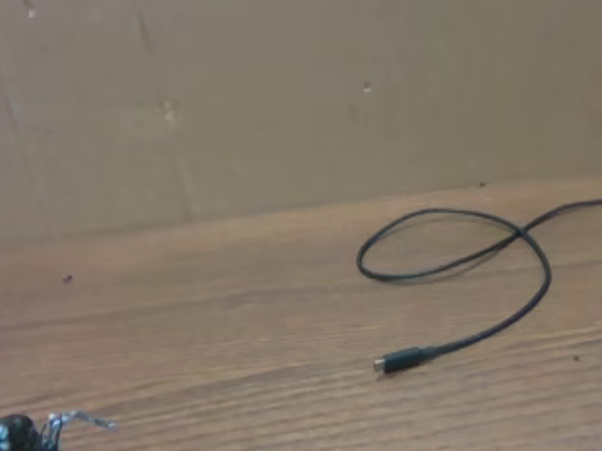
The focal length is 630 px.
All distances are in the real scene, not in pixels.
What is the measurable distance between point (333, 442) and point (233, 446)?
0.058 m

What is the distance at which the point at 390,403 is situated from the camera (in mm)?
367

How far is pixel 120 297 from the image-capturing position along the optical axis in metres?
0.544

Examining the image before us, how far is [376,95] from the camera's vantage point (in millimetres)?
593

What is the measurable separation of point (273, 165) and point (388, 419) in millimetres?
332

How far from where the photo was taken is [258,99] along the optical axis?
0.606m

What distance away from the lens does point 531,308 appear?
0.421 m

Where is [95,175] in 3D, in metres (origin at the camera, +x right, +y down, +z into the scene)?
(-0.203, -0.051, 0.653)

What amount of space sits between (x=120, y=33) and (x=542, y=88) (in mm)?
396

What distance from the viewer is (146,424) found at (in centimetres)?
39.3

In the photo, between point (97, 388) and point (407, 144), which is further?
point (407, 144)

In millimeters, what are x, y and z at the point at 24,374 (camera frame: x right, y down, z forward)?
(-194, 106, 467)

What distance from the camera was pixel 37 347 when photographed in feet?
1.625

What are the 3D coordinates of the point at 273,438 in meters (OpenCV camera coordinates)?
(-0.014, 0.121, 0.360)

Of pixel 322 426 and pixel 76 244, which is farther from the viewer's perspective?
pixel 76 244

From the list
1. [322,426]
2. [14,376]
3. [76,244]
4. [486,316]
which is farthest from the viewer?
[76,244]

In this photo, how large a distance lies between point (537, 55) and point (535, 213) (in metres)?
0.150

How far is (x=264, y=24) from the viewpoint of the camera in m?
0.576

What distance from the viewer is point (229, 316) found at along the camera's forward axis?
484mm

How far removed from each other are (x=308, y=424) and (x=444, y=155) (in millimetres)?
337

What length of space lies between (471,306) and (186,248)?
0.940ft

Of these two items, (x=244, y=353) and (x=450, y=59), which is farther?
(x=450, y=59)

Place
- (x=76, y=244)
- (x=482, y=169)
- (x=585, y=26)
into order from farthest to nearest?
1. (x=76, y=244)
2. (x=482, y=169)
3. (x=585, y=26)
